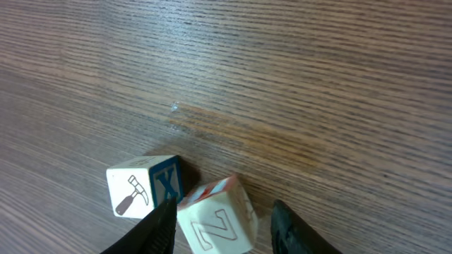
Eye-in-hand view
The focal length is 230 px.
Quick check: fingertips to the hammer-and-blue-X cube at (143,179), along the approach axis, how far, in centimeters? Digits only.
2.5
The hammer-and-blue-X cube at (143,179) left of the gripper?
yes
